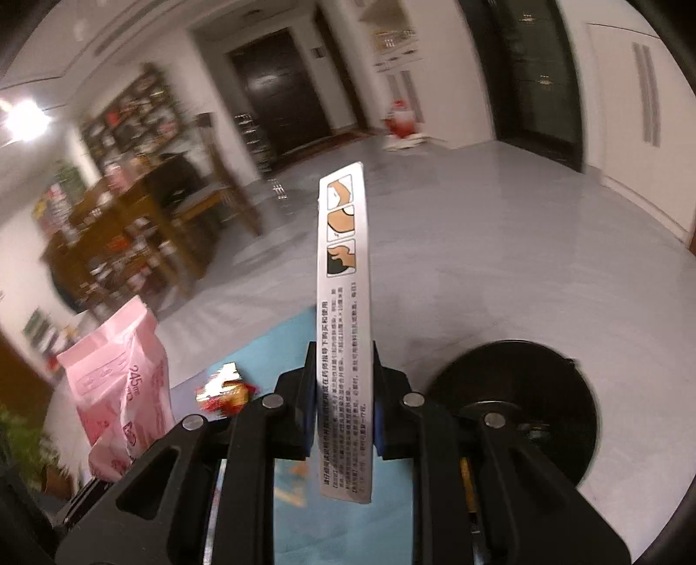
[request] Please determine whether point column 315, row 181 is closer to the camera than the mat near column 261, row 348. Answer yes or no.
[reply] No.
[request] Estimate the camera's range to point column 543, row 148.
[reply] 138 centimeters.
[request] Checking: how far is point column 543, row 148 from the mat near column 261, row 348?
[reply] 216 centimeters.
[request] Which is closest to the camera between point column 225, row 285 and point column 490, row 363?
[reply] Point column 490, row 363.
